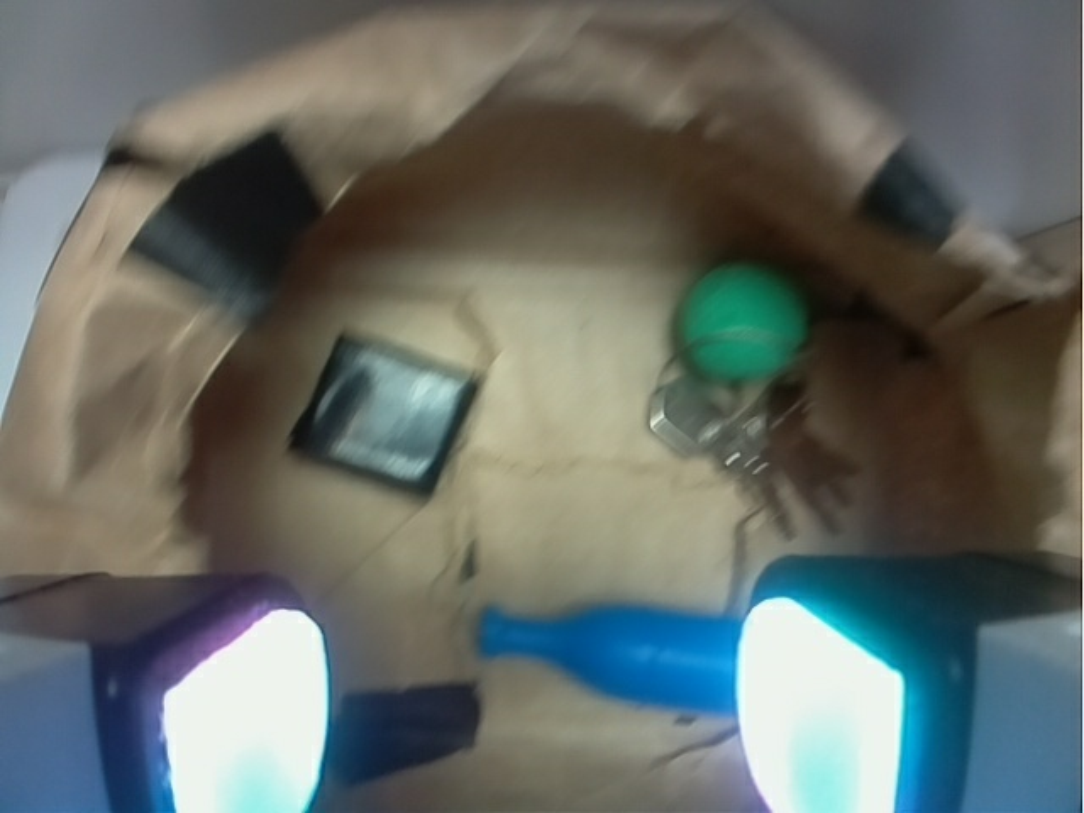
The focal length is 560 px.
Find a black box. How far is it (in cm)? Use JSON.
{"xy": [385, 414], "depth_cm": 17.4}
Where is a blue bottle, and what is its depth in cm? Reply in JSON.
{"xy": [620, 651], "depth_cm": 17.8}
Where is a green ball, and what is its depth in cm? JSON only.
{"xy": [741, 320], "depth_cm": 17.6}
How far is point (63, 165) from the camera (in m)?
0.191
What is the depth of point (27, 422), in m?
0.088
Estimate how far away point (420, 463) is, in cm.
17.4
